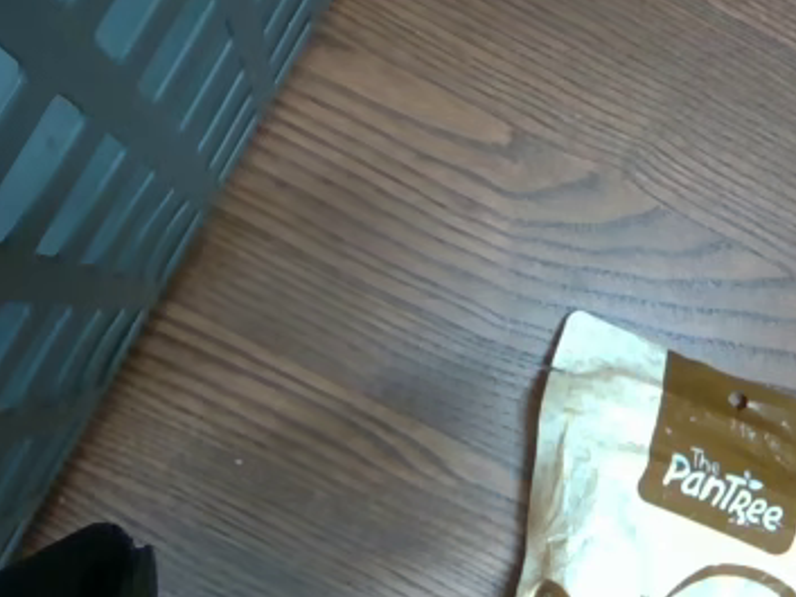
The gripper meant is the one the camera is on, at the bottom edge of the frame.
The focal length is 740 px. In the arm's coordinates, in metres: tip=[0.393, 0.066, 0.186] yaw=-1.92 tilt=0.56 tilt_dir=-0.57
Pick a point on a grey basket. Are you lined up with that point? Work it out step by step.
Grey basket: at (32, 57)
Where the gripper would land: (426, 439)
Error right in the picture ≈ -0.070 m
Error up in the picture ≈ 0.075 m
Picture right, in the arm's axes = (cos(yaw), sin(yaw)) = (cos(-1.92), sin(-1.92)) = (-0.342, -0.940)
Picture up, in the arm's axes = (-sin(yaw), cos(yaw)) = (0.940, -0.342)
Move = error right × picture right + error up × picture up = -0.070 × (-0.342, -0.940) + 0.075 × (0.940, -0.342) = (0.094, 0.040) m
Target = tip + move = (0.393, 0.066) + (0.094, 0.040) = (0.487, 0.106) m
Length of the move = √(0.094² + 0.040²) = 0.102 m
Lined up (within 0.02 m)? 0.102 ≥ 0.02, so no
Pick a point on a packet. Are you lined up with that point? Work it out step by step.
Packet: at (720, 489)
Where the gripper would land: (426, 439)
Error right in the picture ≈ 0.111 m
Error up in the picture ≈ -0.017 m
Picture right, in the arm's axes = (cos(yaw), sin(yaw)) = (cos(-1.92), sin(-1.92)) = (-0.342, -0.940)
Picture up, in the arm's axes = (-sin(yaw), cos(yaw)) = (0.940, -0.342)
Move = error right × picture right + error up × picture up = 0.111 × (-0.342, -0.940) + (-0.017) × (0.940, -0.342) = (-0.054, -0.099) m
Target = tip + move = (0.393, 0.066) + (-0.054, -0.099) = (0.339, -0.033) m
Length of the move = √((-0.054)² + (-0.099)²) = 0.113 m
Lined up (within 0.02 m)? 0.113 ≥ 0.02, so no
